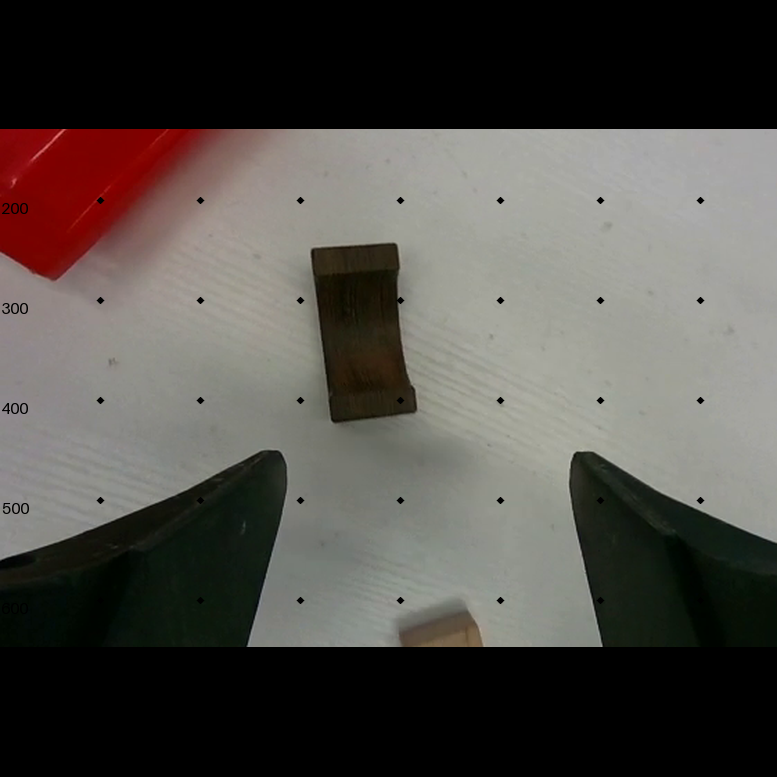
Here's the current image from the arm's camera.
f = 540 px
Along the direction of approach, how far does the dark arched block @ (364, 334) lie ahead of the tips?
about 70 millimeters
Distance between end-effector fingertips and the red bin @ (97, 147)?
about 140 millimeters
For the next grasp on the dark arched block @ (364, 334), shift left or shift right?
left
